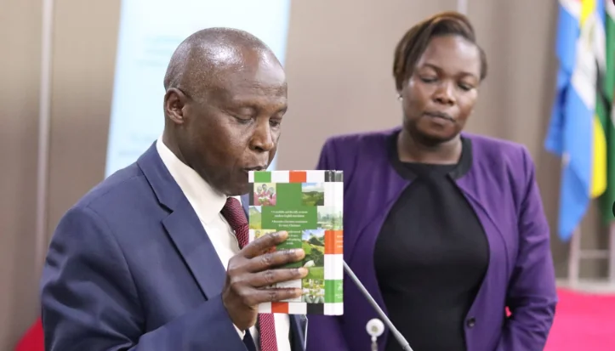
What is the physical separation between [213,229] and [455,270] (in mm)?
1505

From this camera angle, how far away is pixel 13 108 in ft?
21.5

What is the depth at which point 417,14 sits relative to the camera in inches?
314

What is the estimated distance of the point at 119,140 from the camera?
5836 mm

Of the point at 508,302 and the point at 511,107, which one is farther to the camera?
the point at 511,107

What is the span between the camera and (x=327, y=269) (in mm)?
1969

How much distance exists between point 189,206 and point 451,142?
188 cm

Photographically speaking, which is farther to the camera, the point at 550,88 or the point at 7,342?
the point at 550,88

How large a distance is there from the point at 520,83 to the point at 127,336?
21.8 ft

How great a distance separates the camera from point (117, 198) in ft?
7.41

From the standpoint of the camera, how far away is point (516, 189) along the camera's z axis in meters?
4.04

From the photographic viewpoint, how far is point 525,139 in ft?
28.2

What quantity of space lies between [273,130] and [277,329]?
1.36 feet

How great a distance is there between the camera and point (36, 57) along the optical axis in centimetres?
666

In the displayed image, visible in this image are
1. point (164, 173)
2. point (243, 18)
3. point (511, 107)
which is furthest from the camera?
point (511, 107)

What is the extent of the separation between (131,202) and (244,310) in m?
0.38

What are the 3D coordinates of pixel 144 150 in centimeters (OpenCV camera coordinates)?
(-69, -11, 589)

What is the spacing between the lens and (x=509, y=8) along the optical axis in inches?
332

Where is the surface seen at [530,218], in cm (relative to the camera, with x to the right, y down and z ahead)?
(63, 12, 398)

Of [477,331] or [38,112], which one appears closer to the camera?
[477,331]

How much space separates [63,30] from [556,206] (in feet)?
11.4

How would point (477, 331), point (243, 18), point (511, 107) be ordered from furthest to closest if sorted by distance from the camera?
point (511, 107), point (243, 18), point (477, 331)

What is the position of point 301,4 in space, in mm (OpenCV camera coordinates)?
(-32, -932, 7621)
